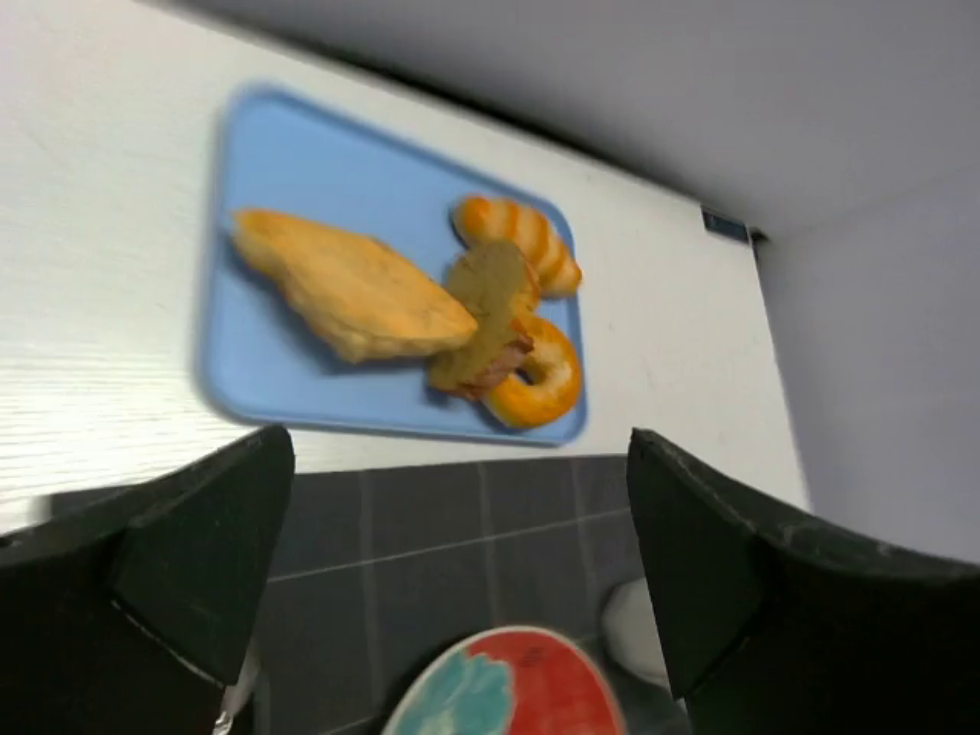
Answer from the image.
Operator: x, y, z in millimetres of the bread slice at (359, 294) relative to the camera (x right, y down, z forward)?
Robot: [-63, -41, 315]
